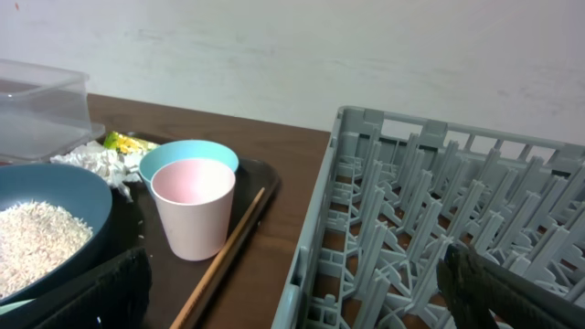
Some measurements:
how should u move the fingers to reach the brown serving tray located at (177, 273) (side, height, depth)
4.2 inches to the left, 5.5 inches down, 5.5 inches forward

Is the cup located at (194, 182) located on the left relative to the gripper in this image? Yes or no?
Yes

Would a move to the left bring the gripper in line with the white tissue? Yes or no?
Yes

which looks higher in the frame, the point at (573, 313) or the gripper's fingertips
The gripper's fingertips

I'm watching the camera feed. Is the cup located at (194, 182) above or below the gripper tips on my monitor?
Above

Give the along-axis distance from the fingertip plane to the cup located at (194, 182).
7.8 inches

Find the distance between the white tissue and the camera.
14.7 inches

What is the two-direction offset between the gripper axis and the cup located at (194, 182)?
3.9 inches to the left, 2.9 inches down

